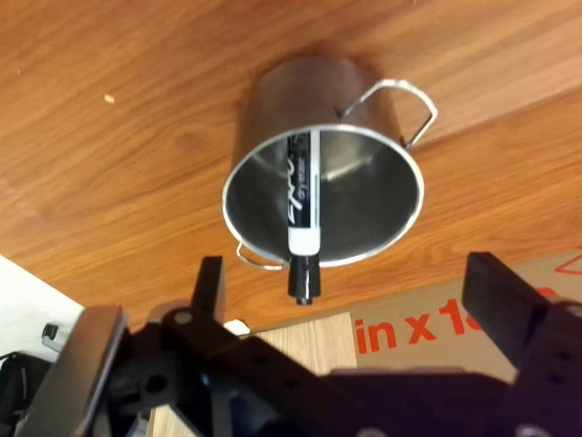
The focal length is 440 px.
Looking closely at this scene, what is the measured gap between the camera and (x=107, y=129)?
26.8 centimetres

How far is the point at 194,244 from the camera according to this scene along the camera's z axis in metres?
0.351

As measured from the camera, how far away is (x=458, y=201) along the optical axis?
310mm

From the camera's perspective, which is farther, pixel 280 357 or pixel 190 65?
pixel 190 65

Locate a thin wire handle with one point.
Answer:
(404,84)

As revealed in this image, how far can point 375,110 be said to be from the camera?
0.645 feet

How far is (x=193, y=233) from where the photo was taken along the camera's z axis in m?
0.341

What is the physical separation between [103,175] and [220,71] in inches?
4.63

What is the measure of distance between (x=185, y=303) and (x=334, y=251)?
21.3 cm

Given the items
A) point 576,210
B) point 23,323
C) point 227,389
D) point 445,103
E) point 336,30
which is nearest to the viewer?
point 227,389

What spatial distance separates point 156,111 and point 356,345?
0.824 feet

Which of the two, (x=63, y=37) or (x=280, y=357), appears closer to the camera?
(x=280, y=357)

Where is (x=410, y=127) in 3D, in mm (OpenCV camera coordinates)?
(69, -53, 264)

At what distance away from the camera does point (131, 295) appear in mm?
410

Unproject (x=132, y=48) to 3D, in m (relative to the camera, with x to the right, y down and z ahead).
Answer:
(-0.083, -0.089, 0.228)

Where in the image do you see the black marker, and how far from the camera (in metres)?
[304,200], 0.223 metres

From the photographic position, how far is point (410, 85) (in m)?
0.231

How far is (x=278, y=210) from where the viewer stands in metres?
0.269

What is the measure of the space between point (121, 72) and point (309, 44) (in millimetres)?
103
